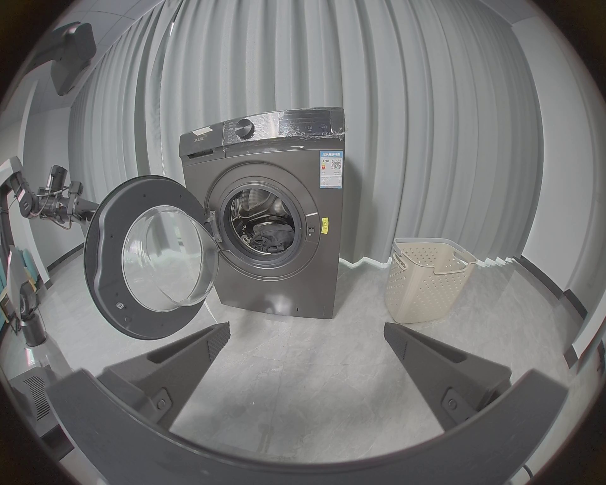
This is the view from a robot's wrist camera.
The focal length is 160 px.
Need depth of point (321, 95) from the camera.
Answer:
The camera is 720 mm from point (321, 95).
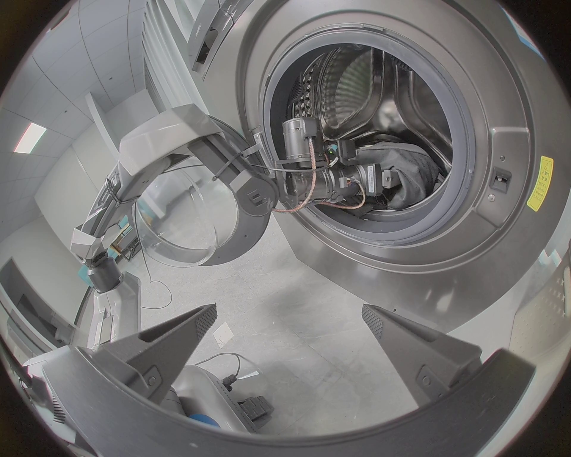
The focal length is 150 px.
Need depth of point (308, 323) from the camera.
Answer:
The camera is 475 mm from point (308, 323).
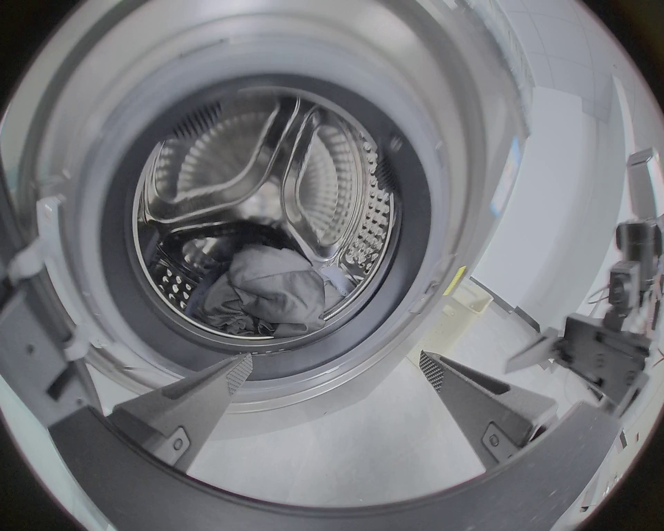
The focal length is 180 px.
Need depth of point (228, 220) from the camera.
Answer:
The camera is 336 mm from point (228, 220).
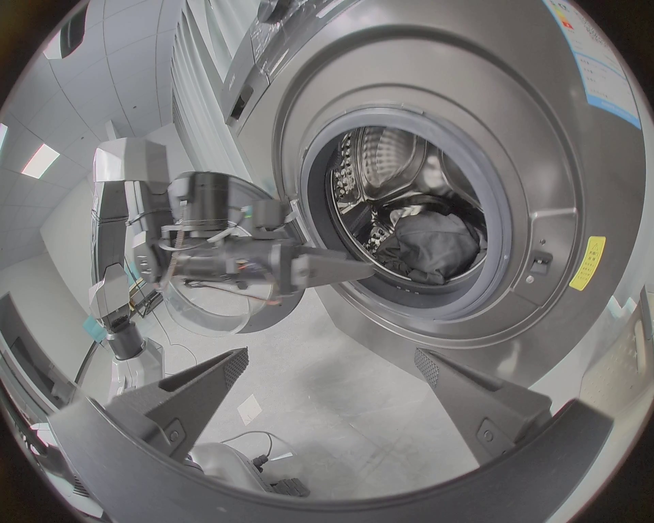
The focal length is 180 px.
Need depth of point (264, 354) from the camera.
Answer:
The camera is 714 mm from point (264, 354).
